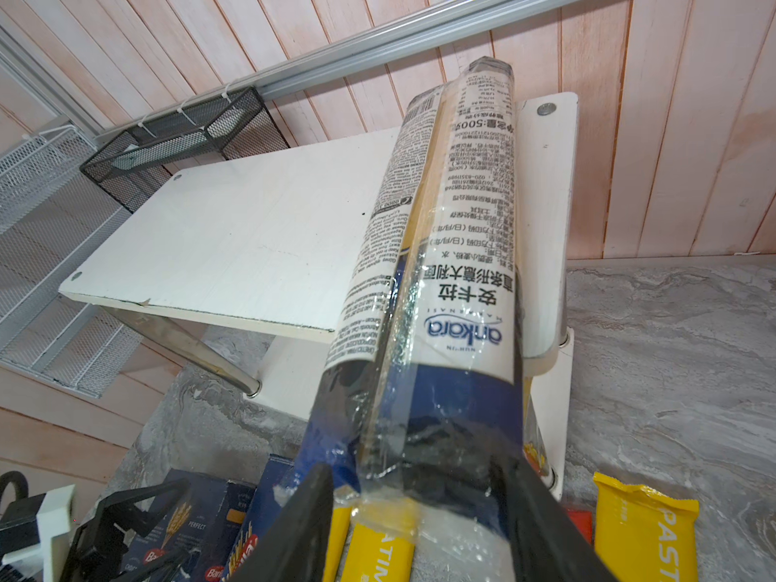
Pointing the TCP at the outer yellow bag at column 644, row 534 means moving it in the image down.
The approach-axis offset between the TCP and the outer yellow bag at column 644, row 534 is 12.4 cm.
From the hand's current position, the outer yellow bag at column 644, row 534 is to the right.
